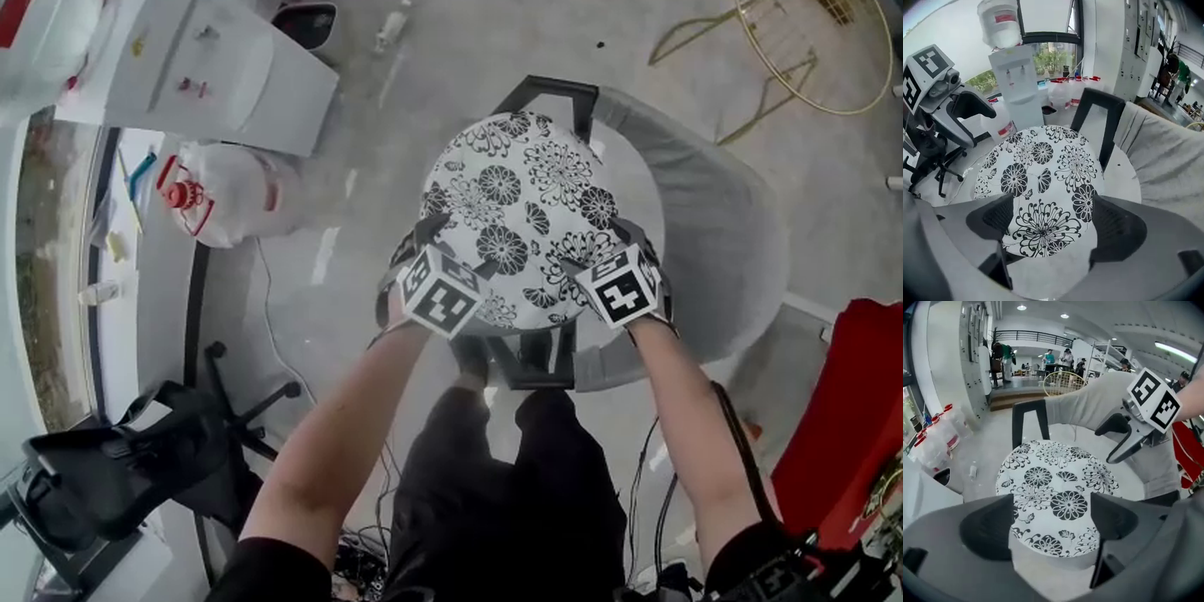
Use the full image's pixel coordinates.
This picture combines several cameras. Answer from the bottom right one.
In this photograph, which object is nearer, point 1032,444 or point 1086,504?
point 1086,504

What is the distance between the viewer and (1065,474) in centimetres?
28.4

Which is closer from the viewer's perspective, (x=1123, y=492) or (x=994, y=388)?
(x=1123, y=492)

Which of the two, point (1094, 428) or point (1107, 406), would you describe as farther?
point (1094, 428)

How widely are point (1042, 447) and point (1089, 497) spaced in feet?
0.761

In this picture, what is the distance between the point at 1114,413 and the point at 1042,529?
342 mm

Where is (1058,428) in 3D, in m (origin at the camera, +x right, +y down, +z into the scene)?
(0.071, -0.327, 1.255)

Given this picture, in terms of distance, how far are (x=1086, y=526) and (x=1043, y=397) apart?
2378mm

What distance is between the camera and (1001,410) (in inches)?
59.86

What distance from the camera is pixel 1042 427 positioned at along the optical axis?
36.2 centimetres

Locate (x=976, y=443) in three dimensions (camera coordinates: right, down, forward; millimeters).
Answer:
(-935, -105, 892)

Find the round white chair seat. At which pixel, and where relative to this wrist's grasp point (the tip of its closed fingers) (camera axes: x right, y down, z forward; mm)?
(1068, 492), offset (32, 65, 133)

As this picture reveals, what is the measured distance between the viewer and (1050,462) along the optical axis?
0.303 m

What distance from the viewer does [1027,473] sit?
0.855 ft

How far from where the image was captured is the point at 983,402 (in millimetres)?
1231

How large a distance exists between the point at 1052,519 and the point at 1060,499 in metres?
0.058

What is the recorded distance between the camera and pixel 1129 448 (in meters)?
0.134

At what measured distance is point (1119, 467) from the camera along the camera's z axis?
0.835m
